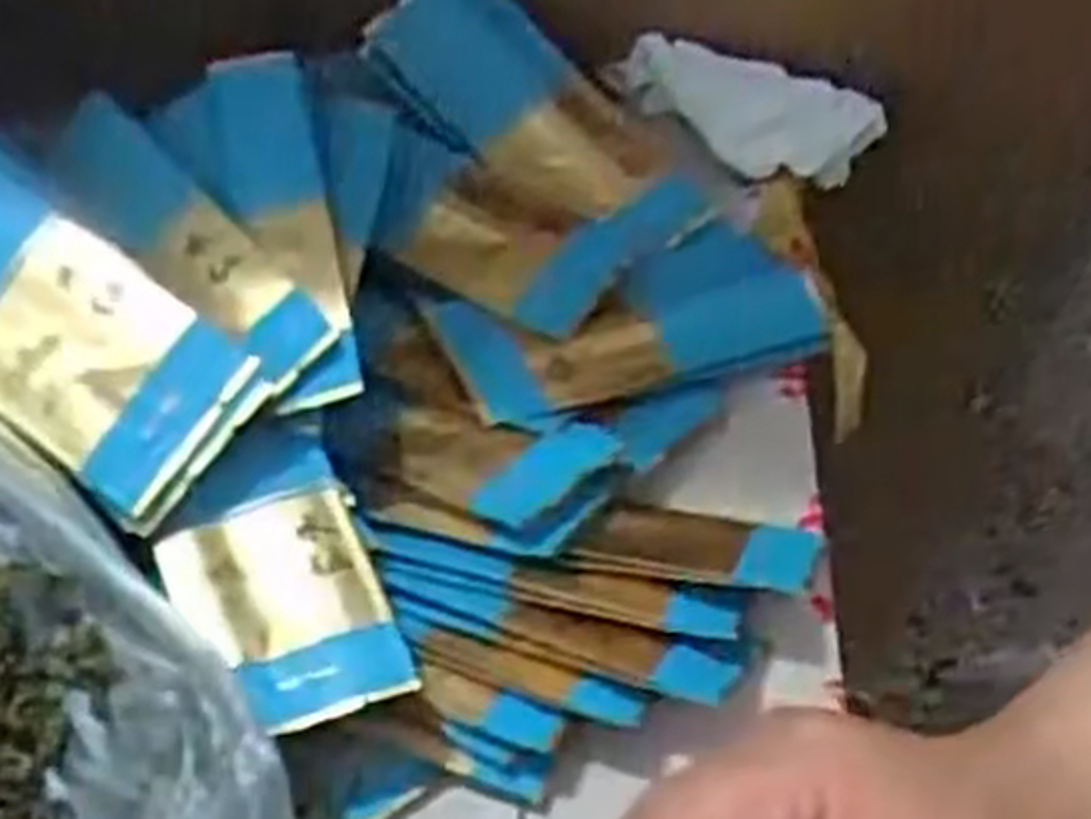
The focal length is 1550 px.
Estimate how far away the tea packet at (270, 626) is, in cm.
42.2
